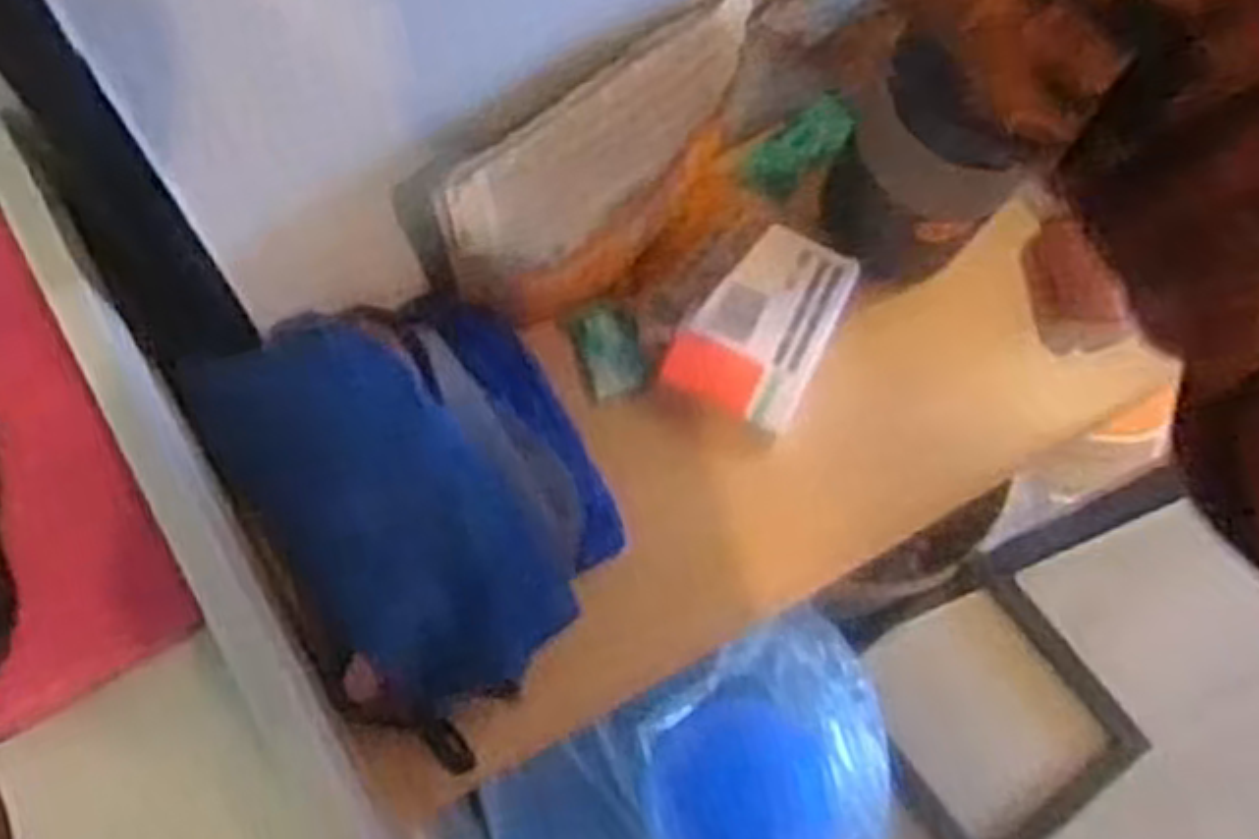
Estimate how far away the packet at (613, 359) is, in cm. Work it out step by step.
Opposite edges: (594, 304), (623, 399)
Physical size ≈ 4.3 cm
Size in pixels = √((623 - 594)² + (399 - 304)²) = 99 px
Focal length ≈ 1480 px
Depth = focal length × physical size / size in pixels = 1480 × 4.3 / 99 = 64.3 cm
